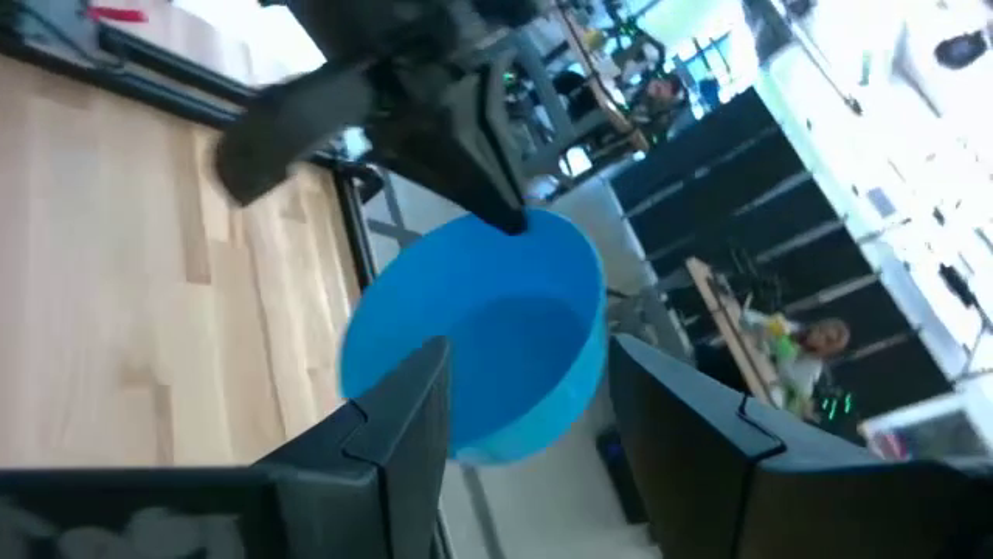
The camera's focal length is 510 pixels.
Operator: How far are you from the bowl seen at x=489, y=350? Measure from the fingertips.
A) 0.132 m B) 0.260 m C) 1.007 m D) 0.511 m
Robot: A
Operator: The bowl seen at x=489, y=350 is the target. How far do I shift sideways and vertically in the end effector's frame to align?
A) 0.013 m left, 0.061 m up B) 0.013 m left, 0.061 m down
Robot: B
